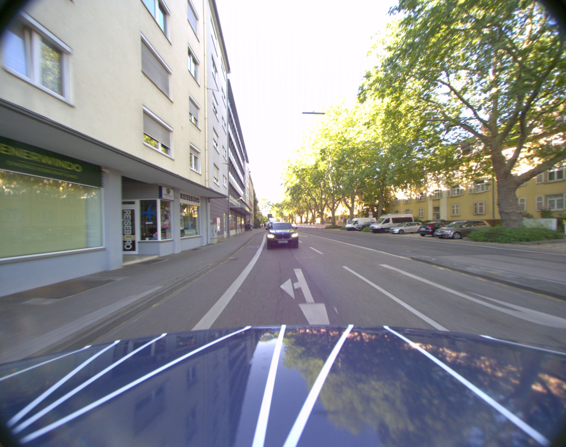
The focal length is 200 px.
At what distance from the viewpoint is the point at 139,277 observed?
594cm

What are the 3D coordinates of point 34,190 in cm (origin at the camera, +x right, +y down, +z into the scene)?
(-613, -86, 488)

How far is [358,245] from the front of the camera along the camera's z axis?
1315cm

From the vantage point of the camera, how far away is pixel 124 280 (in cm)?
556

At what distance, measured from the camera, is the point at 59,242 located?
5405mm

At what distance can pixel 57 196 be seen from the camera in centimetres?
538

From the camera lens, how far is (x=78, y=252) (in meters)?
5.88

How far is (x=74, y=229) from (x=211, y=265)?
4062 millimetres

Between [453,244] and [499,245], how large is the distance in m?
3.00

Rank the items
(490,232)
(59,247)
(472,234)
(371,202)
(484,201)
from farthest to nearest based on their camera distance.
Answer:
1. (371,202)
2. (484,201)
3. (472,234)
4. (490,232)
5. (59,247)

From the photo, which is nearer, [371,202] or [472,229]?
[472,229]

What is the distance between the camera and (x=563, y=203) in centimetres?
1943

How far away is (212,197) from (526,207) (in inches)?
1302

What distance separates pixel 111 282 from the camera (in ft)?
17.6

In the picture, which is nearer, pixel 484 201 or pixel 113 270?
pixel 113 270

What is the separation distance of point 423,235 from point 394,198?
89.2 feet

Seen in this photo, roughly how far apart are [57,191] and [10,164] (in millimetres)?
1443

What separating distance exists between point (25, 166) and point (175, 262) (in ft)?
16.3

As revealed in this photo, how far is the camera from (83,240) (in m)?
6.04

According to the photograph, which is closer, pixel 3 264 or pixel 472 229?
pixel 3 264

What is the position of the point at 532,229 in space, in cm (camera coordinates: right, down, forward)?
(1637, 28, 1309)

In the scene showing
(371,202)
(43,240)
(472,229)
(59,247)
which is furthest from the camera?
(371,202)

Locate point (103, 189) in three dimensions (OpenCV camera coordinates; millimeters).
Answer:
(-5429, -1088, 5977)
